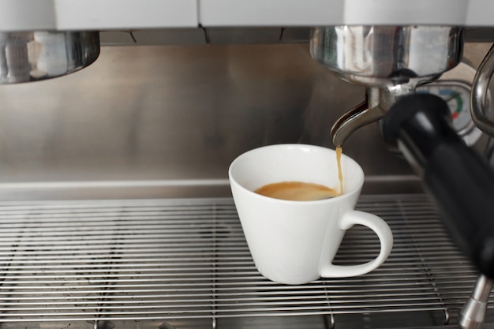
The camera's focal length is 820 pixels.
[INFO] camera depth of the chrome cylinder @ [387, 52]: 39.0cm.
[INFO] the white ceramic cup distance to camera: 44.3cm.
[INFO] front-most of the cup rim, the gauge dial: The cup rim.
